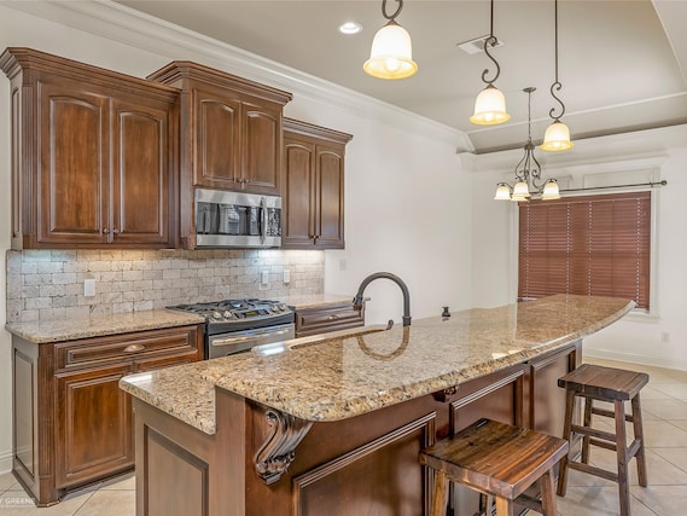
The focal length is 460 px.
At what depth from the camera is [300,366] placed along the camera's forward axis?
4.18ft

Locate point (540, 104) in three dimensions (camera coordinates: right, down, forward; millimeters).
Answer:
(2210, -1723, 5206)

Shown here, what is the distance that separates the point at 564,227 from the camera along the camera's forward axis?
6.24 meters

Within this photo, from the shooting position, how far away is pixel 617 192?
19.0 ft

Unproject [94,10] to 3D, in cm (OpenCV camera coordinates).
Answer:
(-167, -166, 304)

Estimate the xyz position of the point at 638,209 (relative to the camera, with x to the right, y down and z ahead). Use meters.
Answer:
(3.58, -0.59, 5.66)

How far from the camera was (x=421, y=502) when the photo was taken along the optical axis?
5.56ft

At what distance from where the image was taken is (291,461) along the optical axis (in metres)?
1.17

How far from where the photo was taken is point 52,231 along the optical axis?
270 centimetres

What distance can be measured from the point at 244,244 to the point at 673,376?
489 cm

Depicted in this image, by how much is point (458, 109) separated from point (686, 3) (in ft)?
10.9

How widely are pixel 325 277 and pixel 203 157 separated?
1937 mm

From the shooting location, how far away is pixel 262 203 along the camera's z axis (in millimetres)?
3607

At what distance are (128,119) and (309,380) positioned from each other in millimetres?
2617

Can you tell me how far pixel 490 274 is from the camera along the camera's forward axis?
6.90 metres

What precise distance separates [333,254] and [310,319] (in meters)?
1.16

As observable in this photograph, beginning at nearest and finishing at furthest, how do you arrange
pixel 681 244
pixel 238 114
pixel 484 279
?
pixel 238 114 → pixel 681 244 → pixel 484 279

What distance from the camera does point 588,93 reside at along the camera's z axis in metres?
4.86

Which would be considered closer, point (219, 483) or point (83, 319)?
point (219, 483)

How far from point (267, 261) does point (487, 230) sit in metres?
3.96

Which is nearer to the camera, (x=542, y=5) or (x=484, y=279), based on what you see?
(x=542, y=5)

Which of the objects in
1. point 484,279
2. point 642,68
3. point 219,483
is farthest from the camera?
point 484,279

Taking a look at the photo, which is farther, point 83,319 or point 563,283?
point 563,283
